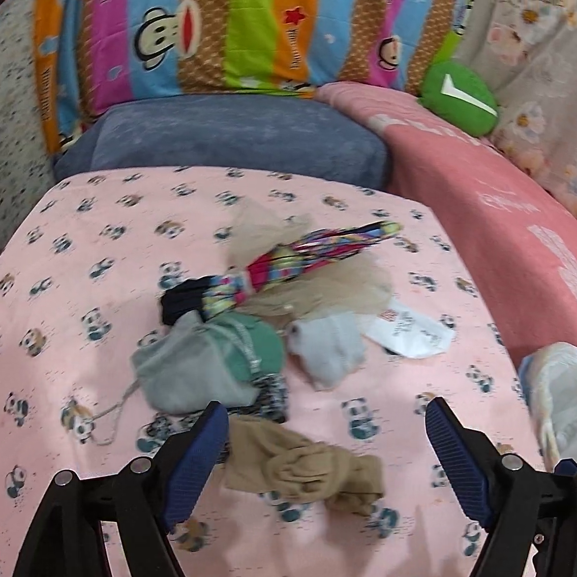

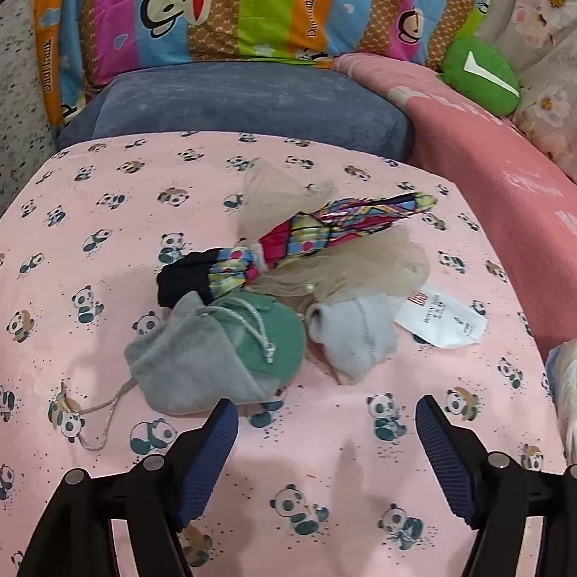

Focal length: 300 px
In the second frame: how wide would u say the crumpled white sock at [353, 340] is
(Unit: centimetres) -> 5.2
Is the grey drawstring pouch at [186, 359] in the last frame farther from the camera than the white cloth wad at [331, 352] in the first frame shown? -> no
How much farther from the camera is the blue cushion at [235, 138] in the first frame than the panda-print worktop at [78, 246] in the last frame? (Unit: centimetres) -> 30.5
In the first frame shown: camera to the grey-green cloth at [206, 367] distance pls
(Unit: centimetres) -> 19.2
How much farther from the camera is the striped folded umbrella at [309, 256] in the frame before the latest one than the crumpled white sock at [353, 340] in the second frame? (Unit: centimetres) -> 3.6
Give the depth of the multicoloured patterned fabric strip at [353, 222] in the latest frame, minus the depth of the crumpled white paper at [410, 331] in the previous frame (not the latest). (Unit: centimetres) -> -8.6
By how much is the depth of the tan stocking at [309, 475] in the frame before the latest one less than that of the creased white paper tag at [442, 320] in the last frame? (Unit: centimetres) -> 8.7
